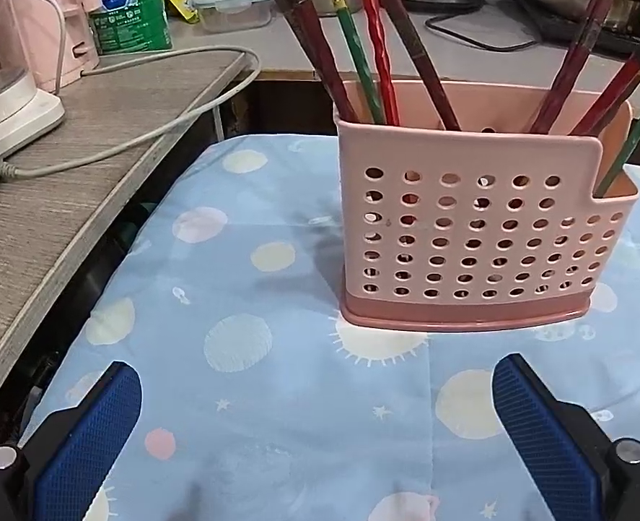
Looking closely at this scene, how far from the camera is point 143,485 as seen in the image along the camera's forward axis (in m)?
0.218

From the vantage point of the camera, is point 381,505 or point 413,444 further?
point 413,444

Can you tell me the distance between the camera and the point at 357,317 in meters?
0.295

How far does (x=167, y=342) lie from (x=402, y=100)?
0.720ft

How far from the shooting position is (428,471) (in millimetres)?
220

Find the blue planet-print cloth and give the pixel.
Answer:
(282, 458)

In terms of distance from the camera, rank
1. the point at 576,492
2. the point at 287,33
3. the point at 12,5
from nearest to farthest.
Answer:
the point at 576,492 < the point at 12,5 < the point at 287,33

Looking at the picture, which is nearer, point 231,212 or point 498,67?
point 231,212

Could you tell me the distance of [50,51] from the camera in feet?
1.503

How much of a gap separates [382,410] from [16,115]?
46.3cm

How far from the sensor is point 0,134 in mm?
356

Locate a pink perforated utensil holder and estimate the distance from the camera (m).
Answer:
[476, 225], 0.230 m

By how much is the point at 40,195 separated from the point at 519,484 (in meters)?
0.404

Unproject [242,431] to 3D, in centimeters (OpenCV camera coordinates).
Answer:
(-4.4, 10.0, 24.3)

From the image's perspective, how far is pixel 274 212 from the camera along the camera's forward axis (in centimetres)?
38.2

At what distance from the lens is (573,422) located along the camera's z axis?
3.09 inches

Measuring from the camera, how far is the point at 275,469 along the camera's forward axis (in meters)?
0.227

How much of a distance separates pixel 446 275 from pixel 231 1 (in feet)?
1.993

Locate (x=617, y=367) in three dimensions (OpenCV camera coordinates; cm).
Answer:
(20.2, 7.6, 24.7)
